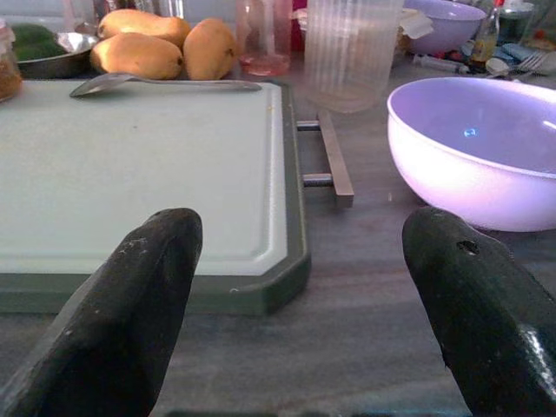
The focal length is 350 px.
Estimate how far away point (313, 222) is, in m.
0.211
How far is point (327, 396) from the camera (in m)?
0.133
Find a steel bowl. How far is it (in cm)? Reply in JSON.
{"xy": [66, 65], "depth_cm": 41.4}
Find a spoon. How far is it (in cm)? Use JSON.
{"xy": [105, 82], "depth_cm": 33.6}
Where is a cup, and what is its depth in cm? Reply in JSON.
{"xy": [350, 41], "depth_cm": 32.0}
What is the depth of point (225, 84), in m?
0.351
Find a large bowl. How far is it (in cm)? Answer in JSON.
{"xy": [472, 141], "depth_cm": 25.3}
